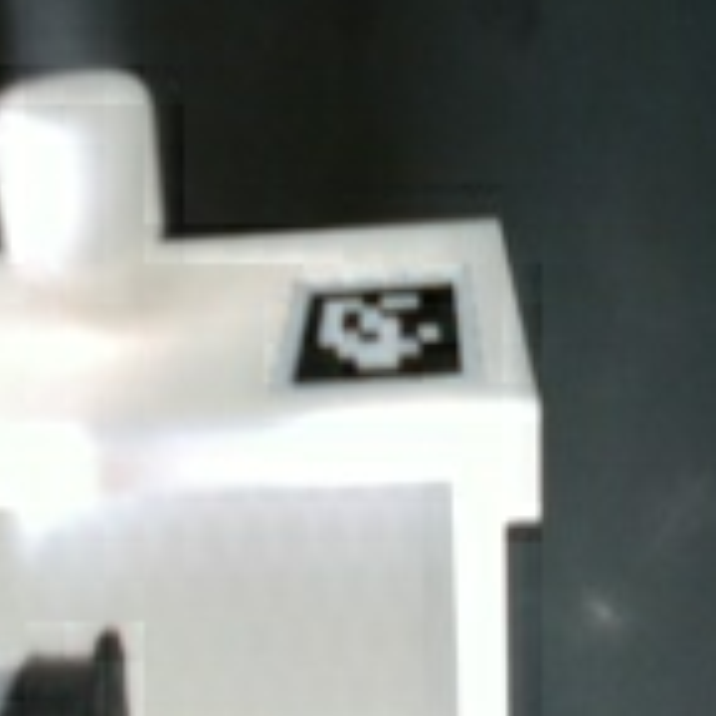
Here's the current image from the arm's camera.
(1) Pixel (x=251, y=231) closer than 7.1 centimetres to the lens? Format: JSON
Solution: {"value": false}
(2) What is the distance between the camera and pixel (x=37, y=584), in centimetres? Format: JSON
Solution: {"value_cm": 13.5}
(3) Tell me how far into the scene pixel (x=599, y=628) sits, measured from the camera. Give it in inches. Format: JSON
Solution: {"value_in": 7.5}
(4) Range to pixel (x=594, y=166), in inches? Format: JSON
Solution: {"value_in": 6.6}
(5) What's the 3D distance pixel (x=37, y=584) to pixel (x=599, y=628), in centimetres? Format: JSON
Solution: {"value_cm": 12.7}
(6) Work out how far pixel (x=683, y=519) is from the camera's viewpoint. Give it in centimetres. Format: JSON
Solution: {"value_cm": 18.4}
